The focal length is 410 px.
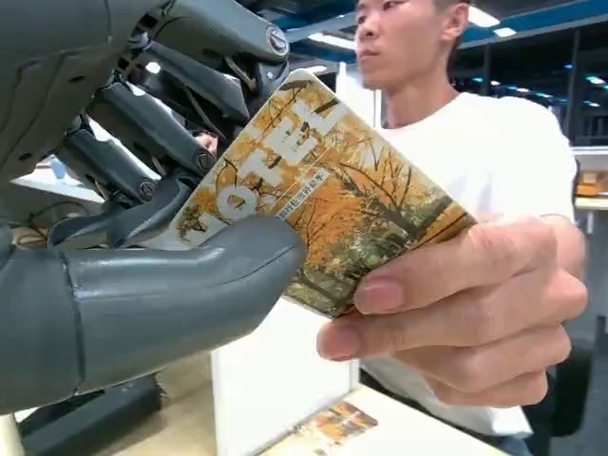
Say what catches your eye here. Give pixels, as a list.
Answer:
- hotel card (320, 210)

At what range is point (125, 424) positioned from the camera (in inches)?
15.99

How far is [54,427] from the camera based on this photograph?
36.9 cm

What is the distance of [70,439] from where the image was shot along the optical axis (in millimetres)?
362

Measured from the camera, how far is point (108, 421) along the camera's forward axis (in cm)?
39.3
